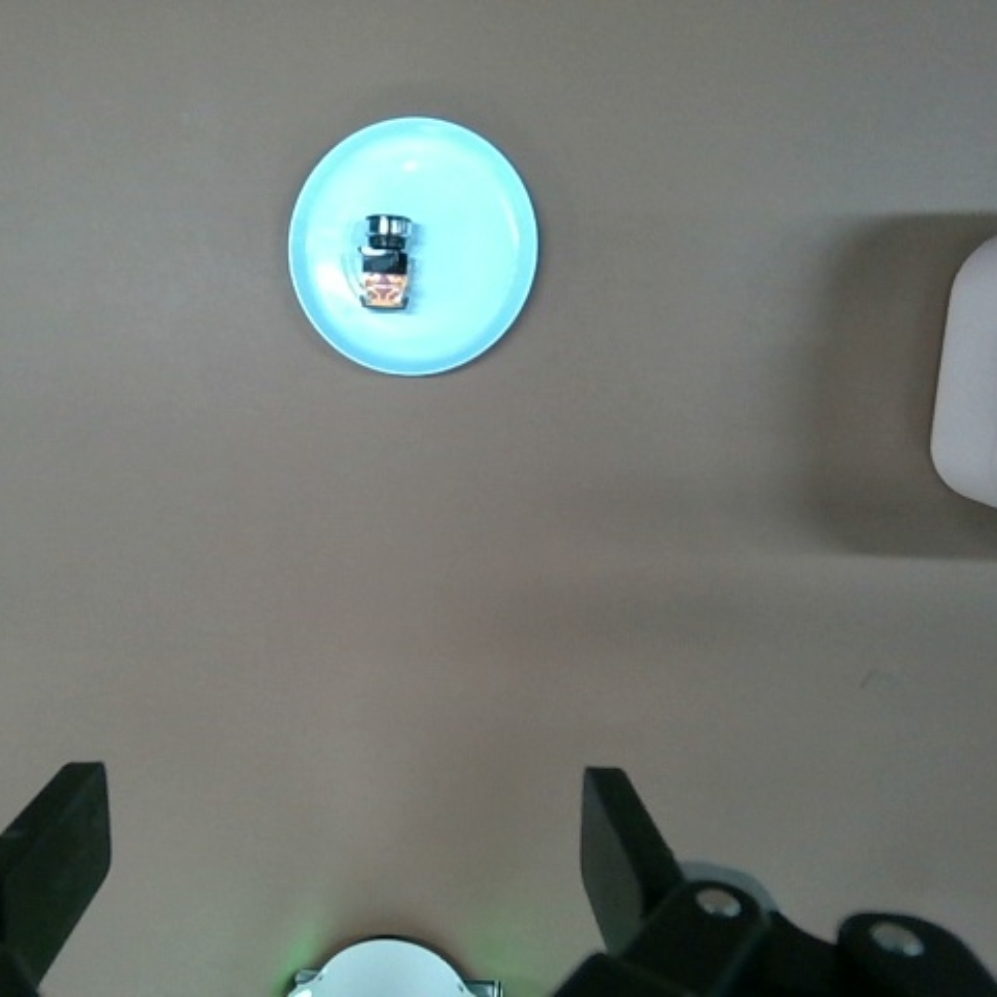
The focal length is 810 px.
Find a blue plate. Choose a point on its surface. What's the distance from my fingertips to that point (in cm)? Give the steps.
Where the fingertips would meet: pixel (344, 811), depth ≈ 16.4 cm
Blue plate: pixel (433, 171), depth ≈ 59.9 cm
Forward = object depth - fingertip depth = 59.9 - 16.4 = 43.5 cm
Right of the fingertips ≈ 3.9 cm
Down from the fingertips ≈ -31.3 cm
Straight-line distance = √(forward² + right² + down²) = √(43.5² + 3.9² + (-31.3)²) = 53.7 cm
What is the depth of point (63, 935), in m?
0.129
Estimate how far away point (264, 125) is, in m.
0.609
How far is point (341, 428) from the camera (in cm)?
64.6
